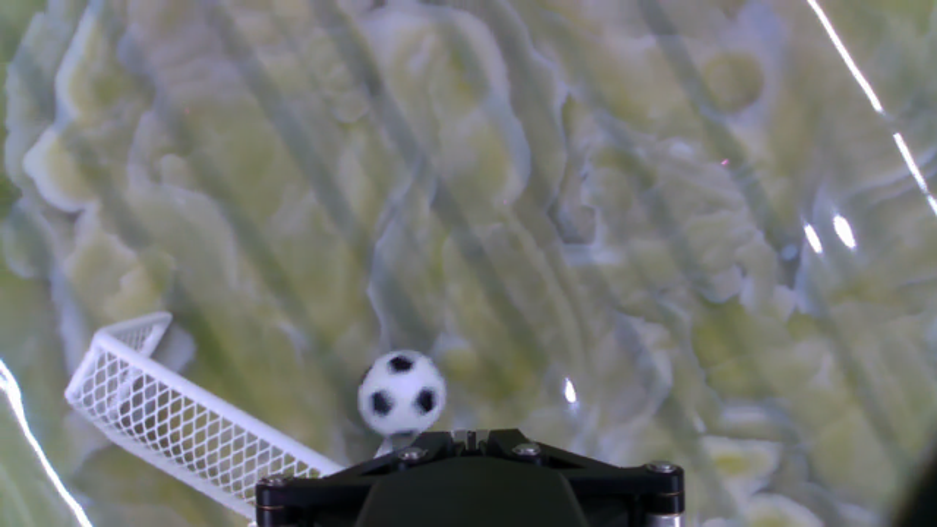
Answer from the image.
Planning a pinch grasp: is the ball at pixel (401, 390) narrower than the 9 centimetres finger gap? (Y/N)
Y

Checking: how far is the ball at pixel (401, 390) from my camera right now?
268 millimetres

